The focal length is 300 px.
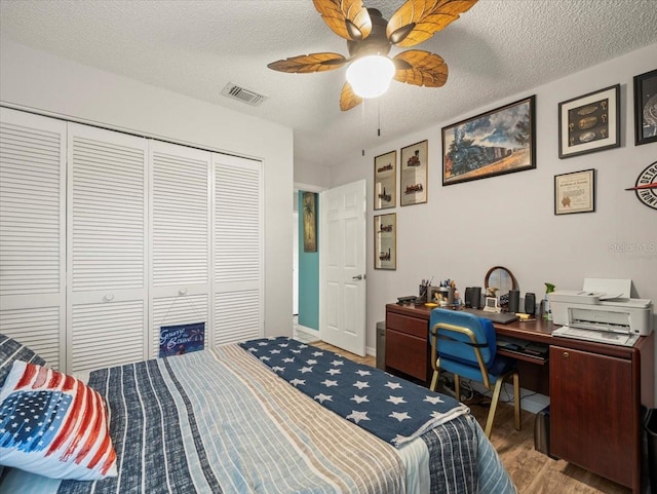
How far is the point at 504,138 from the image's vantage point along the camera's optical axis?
2525 millimetres

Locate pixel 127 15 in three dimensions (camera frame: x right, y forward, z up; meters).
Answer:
(-1.10, 1.65, 1.27)

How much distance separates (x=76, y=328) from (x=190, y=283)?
77 centimetres

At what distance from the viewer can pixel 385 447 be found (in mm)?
976

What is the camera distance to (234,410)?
121cm

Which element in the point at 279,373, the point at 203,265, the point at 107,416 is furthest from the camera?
the point at 203,265

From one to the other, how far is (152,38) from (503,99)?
262 cm

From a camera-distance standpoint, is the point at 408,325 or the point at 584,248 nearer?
the point at 584,248

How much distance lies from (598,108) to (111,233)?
3528 millimetres

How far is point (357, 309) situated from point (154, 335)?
219cm

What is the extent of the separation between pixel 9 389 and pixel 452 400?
1.59m

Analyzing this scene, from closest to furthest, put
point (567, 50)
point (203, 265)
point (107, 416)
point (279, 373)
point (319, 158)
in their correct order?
point (107, 416) → point (279, 373) → point (567, 50) → point (203, 265) → point (319, 158)

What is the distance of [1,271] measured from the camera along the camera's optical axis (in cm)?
183

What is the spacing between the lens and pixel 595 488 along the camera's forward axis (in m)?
1.62

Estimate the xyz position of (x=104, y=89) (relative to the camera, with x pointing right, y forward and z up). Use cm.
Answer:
(-161, 215, 113)

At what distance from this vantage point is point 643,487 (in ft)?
5.21

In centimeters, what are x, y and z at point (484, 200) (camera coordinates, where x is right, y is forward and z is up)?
(138, 267, 41)

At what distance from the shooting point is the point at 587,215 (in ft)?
6.91

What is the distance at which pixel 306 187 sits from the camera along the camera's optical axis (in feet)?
13.6

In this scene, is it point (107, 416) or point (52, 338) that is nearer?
point (107, 416)

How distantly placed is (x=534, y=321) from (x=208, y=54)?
2.87 metres

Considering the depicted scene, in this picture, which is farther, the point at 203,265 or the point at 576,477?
the point at 203,265

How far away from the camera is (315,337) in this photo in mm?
4477
